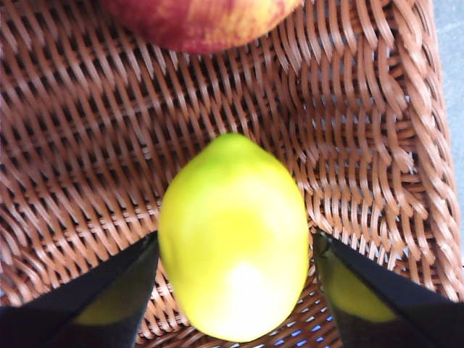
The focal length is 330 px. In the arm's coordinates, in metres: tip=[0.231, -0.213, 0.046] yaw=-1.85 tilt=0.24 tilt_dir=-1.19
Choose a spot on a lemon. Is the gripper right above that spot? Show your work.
Lemon: at (233, 240)
Going straight down, the gripper lands at: (237, 241)
Error right in the picture ≈ -0.006 m
Error up in the picture ≈ 0.012 m
Picture right, in the arm's axes = (cos(yaw), sin(yaw)) = (cos(-1.85), sin(-1.85)) = (-0.276, -0.961)
Picture up, in the arm's axes = (-sin(yaw), cos(yaw)) = (0.961, -0.276)
Move = error right × picture right + error up × picture up = -0.006 × (-0.276, -0.961) + 0.012 × (0.961, -0.276) = (0.013, 0.002) m
Target = tip + move = (0.231, -0.213) + (0.013, 0.002) = (0.244, -0.211) m
Distance to move = √(0.013² + 0.002²) = 0.013 m
Lined up (within 0.02 m)? 0.013 < 0.02, so yes
